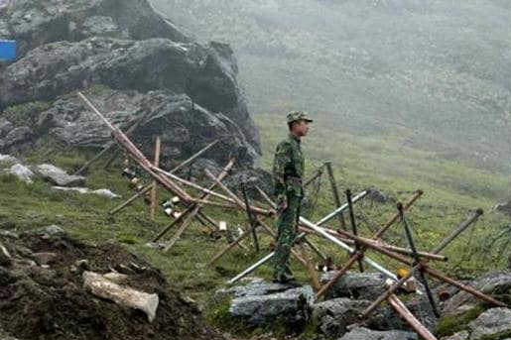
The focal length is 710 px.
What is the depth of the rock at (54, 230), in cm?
1106.2
